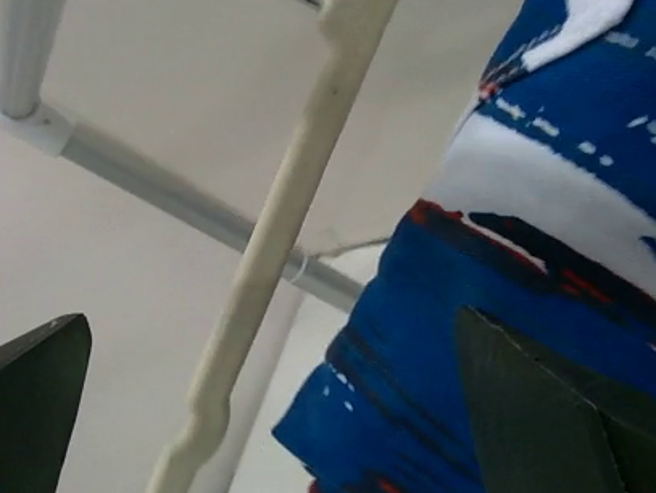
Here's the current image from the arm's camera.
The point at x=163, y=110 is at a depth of 30.2in.
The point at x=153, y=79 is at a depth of 27.7in.
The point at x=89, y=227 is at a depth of 35.2in.
